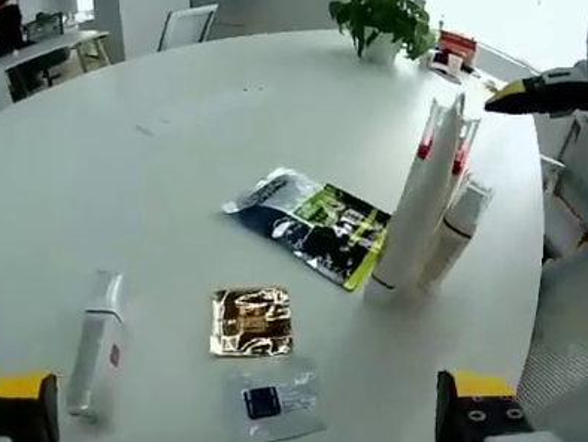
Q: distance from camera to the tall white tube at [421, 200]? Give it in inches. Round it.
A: 7
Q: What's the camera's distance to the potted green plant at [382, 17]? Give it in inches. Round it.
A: 29
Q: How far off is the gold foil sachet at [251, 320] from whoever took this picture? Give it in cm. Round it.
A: 24
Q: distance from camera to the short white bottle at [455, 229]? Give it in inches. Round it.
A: 8
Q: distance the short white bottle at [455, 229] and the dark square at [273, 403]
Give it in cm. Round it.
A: 18
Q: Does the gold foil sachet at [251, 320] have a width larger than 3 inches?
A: no
